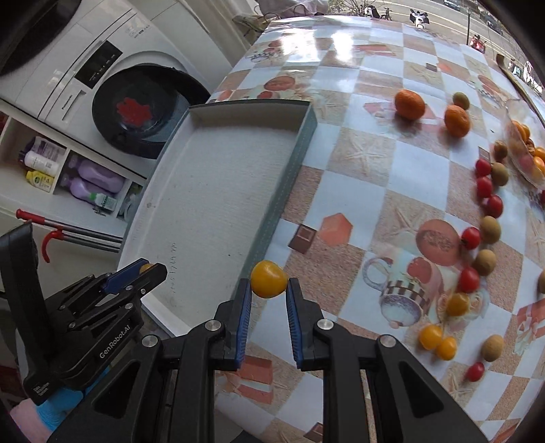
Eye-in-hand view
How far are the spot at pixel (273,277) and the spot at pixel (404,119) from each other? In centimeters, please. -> 23.2 cm
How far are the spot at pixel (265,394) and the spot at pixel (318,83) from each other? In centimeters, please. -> 38.9 cm
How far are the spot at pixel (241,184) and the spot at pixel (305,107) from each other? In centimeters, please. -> 11.8 cm
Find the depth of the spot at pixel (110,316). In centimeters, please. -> 9.6 cm
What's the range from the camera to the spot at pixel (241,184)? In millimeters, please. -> 235 mm
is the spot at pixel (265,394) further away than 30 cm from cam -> Nope
